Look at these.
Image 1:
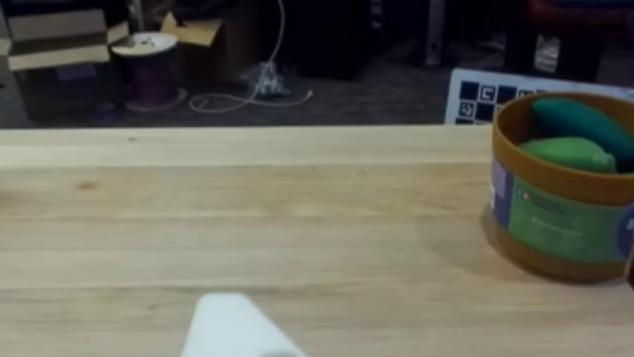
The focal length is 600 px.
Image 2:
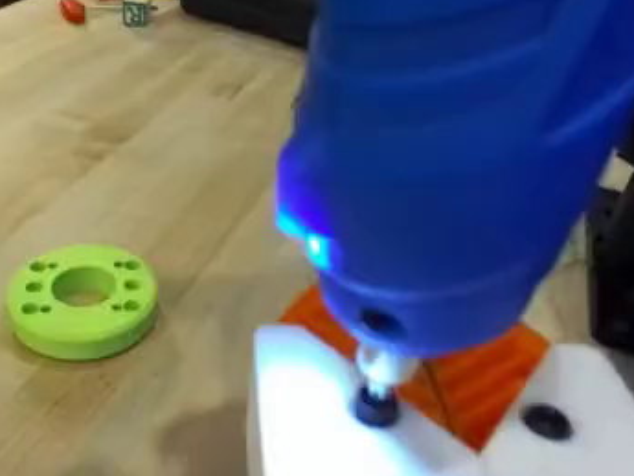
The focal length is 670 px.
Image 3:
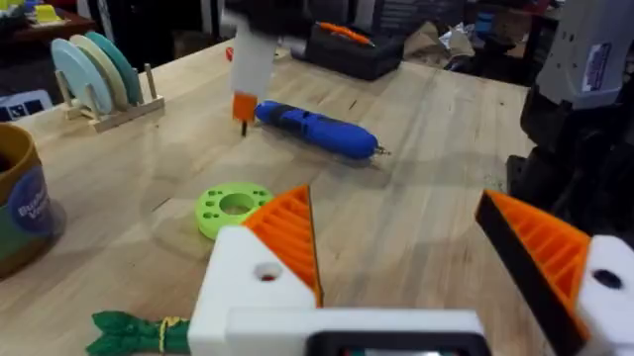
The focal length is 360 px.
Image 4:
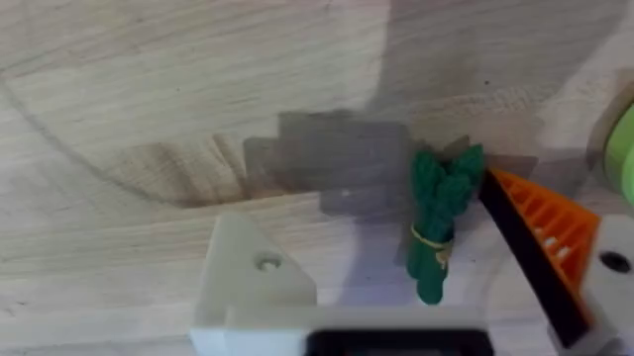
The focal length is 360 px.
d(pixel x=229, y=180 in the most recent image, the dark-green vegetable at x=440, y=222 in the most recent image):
0.119 m
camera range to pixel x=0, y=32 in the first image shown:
4.380 m
